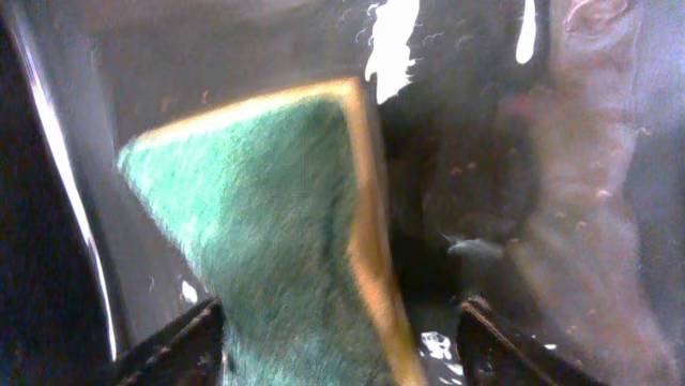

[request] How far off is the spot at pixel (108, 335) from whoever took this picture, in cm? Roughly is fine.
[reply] about 11 centimetres
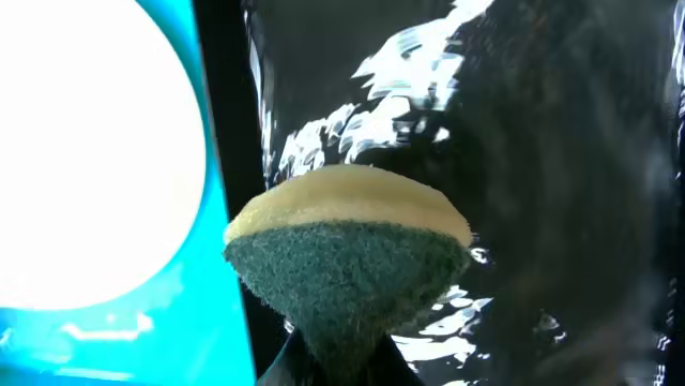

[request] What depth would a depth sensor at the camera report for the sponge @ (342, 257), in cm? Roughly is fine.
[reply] about 7 centimetres
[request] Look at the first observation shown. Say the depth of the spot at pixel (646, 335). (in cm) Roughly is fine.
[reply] about 10 centimetres
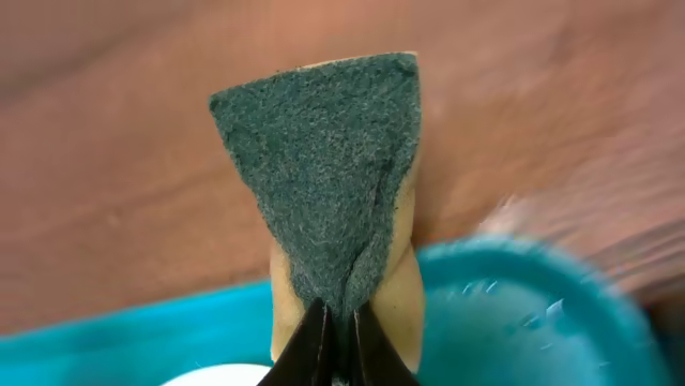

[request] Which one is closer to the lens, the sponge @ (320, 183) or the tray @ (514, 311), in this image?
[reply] the sponge
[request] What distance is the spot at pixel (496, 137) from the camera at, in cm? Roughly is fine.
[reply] about 17 centimetres
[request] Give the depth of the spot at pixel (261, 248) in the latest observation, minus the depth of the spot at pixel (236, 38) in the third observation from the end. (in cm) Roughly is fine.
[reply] 10 centimetres
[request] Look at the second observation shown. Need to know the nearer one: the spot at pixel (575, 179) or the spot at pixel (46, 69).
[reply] the spot at pixel (575, 179)
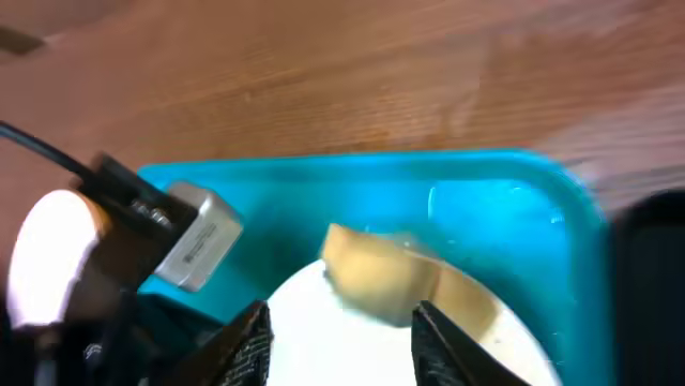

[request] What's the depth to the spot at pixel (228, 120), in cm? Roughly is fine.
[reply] about 32 centimetres
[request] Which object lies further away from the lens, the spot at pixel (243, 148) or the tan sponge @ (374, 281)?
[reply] the spot at pixel (243, 148)
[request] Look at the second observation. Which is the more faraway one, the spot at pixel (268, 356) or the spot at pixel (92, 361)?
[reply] the spot at pixel (92, 361)
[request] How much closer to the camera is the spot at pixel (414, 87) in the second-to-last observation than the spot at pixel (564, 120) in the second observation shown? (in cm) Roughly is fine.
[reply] 5 centimetres
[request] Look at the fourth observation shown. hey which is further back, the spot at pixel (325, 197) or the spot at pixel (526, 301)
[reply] the spot at pixel (325, 197)
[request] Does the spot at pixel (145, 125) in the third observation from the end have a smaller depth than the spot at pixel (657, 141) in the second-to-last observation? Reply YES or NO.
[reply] NO
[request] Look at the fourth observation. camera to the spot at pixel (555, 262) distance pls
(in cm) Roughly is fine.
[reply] about 18 centimetres
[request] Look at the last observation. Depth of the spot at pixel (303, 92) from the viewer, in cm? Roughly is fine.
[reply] about 29 centimetres
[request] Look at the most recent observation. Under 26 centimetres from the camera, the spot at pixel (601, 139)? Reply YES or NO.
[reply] YES
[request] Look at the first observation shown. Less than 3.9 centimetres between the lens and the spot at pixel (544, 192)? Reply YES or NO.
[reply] NO
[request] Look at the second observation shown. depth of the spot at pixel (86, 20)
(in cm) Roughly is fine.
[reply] about 19 centimetres
